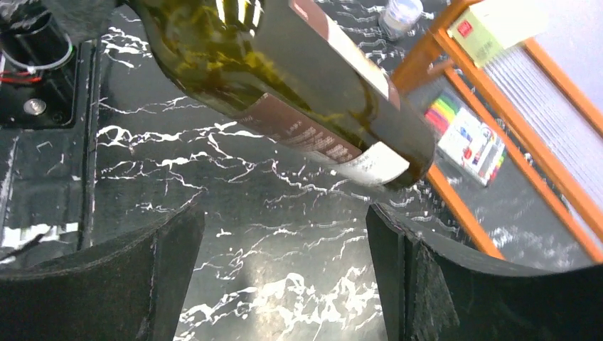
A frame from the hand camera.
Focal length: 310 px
farther item, the spot at pixel (364, 244) vs the spot at pixel (107, 202)	the spot at pixel (364, 244)
farther item, the spot at pixel (468, 137) vs the spot at pixel (229, 133)	the spot at pixel (468, 137)
farther item, the spot at pixel (503, 38) vs the spot at pixel (450, 214)	the spot at pixel (450, 214)
est. distance the spot at pixel (229, 133) to the spot at pixel (107, 202)	6.2 inches
the spot at pixel (335, 158) distance from viewpoint	7.5 inches
Distance (the spot at pixel (335, 158), the spot at pixel (364, 244))	9.1 inches
